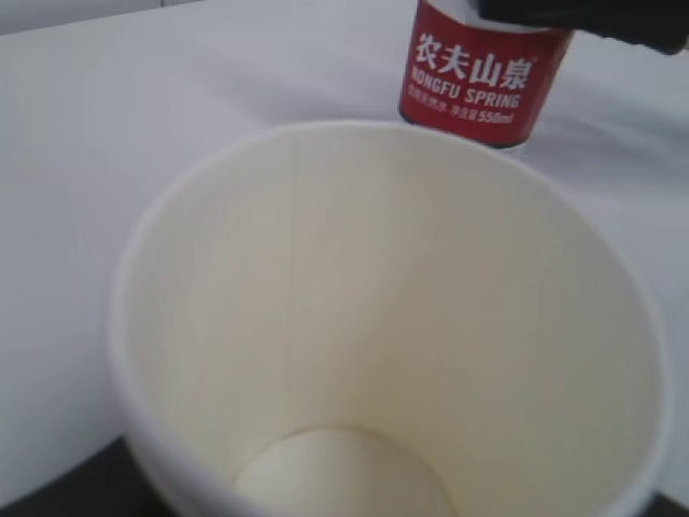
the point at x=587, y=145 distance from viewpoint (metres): 0.32
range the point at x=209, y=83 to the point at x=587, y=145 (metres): 0.23
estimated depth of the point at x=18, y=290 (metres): 0.17
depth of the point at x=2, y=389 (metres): 0.15
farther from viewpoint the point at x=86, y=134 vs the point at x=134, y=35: point at x=134, y=35
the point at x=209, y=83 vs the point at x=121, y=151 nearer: point at x=121, y=151
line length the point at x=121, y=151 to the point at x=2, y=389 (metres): 0.13
